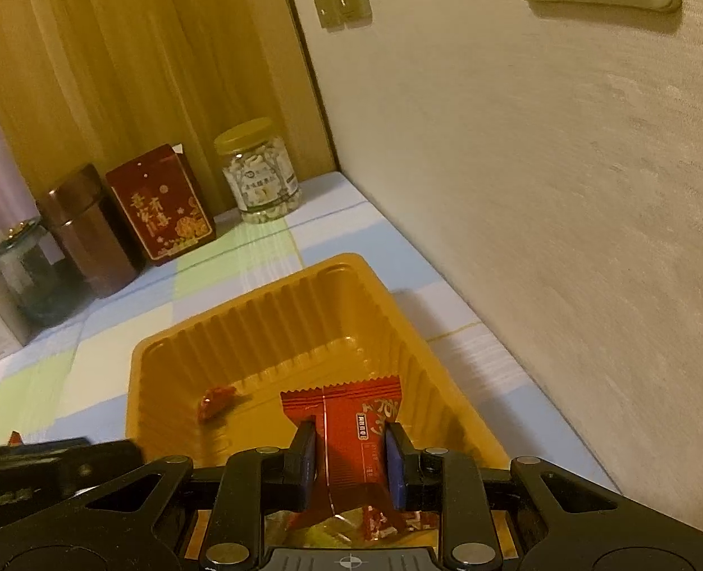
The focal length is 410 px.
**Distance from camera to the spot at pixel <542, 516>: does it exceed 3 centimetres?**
Yep

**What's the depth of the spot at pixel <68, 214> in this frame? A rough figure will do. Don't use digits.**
Fifty-one centimetres

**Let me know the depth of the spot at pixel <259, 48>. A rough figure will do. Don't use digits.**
Fifty-seven centimetres

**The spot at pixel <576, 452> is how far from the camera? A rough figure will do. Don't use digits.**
Twenty-three centimetres

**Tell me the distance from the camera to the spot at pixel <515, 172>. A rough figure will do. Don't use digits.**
Twenty-three centimetres

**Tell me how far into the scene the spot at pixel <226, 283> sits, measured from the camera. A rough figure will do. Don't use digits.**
Fifty-one centimetres

